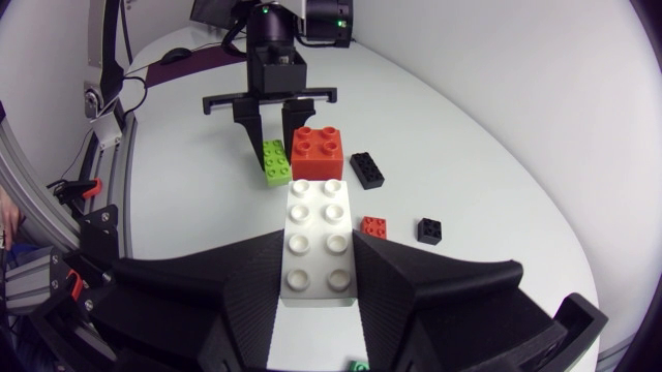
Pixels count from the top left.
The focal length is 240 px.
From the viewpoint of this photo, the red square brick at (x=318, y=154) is 15.0 cm away.
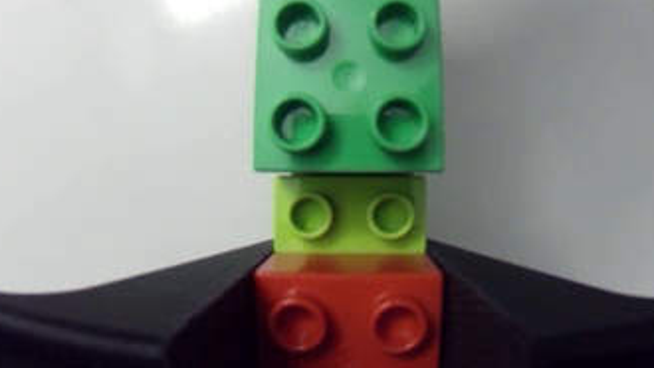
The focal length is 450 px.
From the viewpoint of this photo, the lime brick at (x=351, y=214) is 9.3 cm away.
